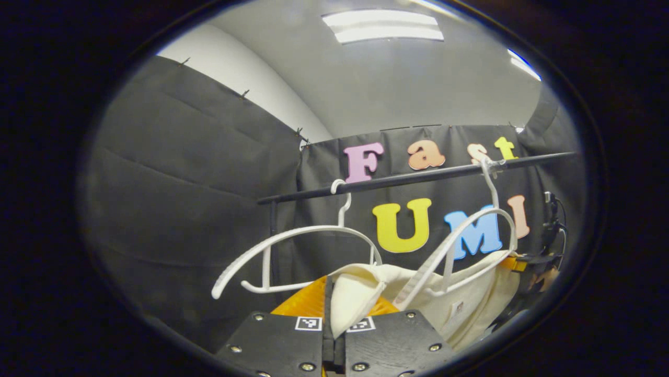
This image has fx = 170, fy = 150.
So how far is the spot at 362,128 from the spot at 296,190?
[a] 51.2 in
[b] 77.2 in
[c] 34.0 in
b

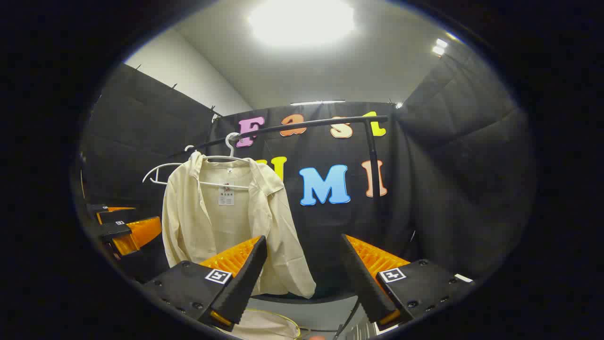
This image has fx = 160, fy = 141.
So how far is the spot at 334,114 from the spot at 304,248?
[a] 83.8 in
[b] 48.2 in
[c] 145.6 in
b

